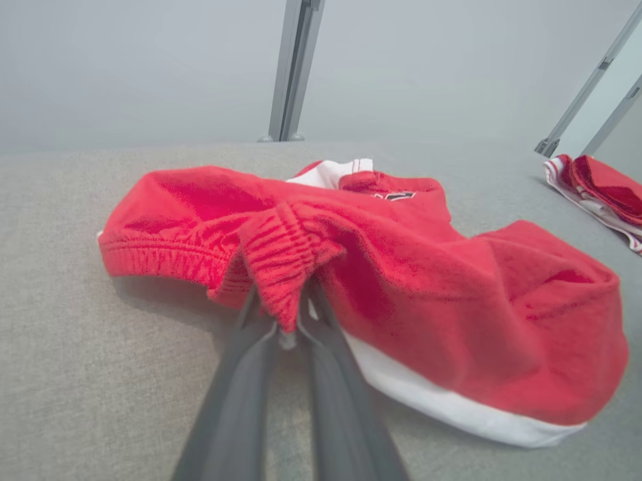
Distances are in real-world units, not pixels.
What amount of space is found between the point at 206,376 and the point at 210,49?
1.850 feet

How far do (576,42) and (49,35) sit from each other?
122.2cm

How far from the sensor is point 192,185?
177 mm

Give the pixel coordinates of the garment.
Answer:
(465,300)

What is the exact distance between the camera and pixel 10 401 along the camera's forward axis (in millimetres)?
126

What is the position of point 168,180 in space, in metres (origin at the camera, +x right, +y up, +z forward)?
(-0.084, 0.033, 0.176)

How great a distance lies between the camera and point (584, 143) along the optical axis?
112.2 centimetres

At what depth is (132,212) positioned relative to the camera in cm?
16.3

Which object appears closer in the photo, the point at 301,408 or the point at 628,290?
the point at 301,408

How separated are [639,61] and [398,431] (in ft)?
4.342

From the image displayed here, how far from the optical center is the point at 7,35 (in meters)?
0.395

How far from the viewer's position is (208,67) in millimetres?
559

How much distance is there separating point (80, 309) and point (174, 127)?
510 millimetres

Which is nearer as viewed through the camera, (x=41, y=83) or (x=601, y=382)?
(x=601, y=382)

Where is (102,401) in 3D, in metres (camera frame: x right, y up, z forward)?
(-0.099, -0.073, 0.136)

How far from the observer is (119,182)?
262mm

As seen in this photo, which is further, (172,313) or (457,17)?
(457,17)

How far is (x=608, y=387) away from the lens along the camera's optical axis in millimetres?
156
